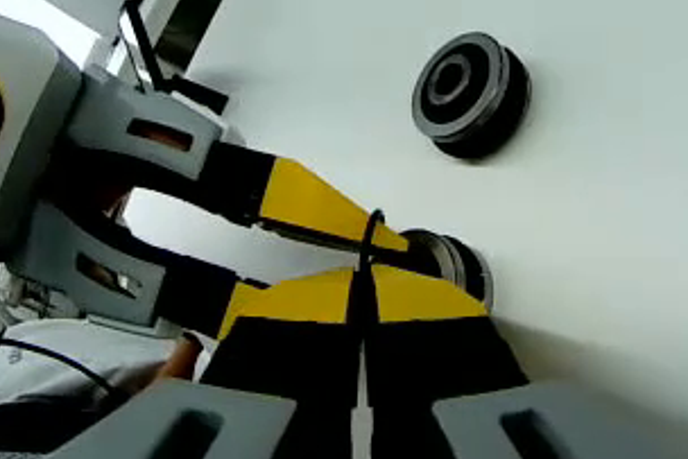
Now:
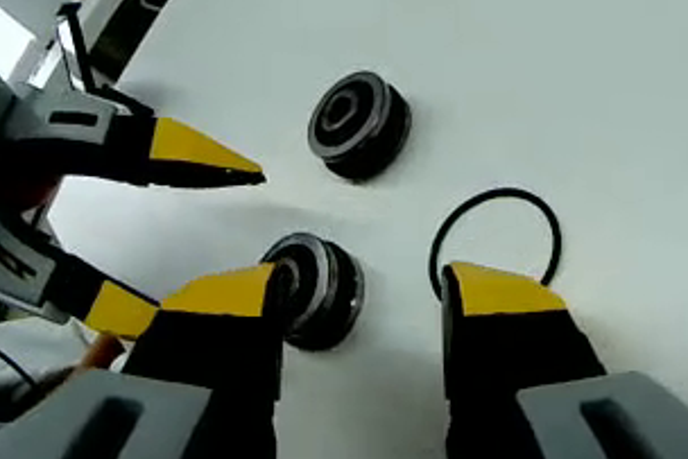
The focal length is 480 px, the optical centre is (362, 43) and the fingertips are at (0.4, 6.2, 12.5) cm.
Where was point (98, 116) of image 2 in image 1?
[193, 137]
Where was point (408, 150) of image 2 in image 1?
[532, 120]
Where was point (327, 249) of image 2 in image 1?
[447, 246]
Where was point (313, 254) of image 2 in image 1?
[432, 252]
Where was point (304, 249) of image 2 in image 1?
[421, 248]
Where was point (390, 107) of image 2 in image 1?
[509, 73]
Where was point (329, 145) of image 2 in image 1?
[440, 122]
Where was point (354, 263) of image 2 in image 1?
[479, 258]
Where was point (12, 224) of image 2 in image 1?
[97, 229]
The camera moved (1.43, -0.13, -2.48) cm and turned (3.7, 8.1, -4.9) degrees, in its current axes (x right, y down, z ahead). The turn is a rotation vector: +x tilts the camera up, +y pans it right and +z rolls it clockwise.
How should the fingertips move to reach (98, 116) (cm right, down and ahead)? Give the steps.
Same point in image 1: (193, 137)
Lens distortion: too large to triangulate
Depth ~ 18.6 cm
Right of the camera ~ -11.5 cm
Down from the camera ~ 3.2 cm
Offset = (right, down, depth) - fingertips = (-11.5, 3.2, 18.6) - (0.4, 6.2, 12.5) = (-11.9, -3.0, 6.1) cm
Between the fingers? no
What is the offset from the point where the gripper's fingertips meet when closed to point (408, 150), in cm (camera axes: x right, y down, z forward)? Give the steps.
Same point in image 1: (532, 120)
Lens distortion: too large to triangulate
Depth ~ 18.5 cm
Right of the camera = (x - centre x) * depth / focal length = (408 - 362) * 18.5 / 480 = 1.8 cm
Down from the camera = (y - centre y) * depth / focal length = (150 - 43) * 18.5 / 480 = 4.1 cm
Offset = (right, down, depth) - fingertips = (1.8, 4.1, 18.5) - (0.4, 6.2, 12.5) = (1.4, -2.1, 6.0) cm
Between the fingers? no
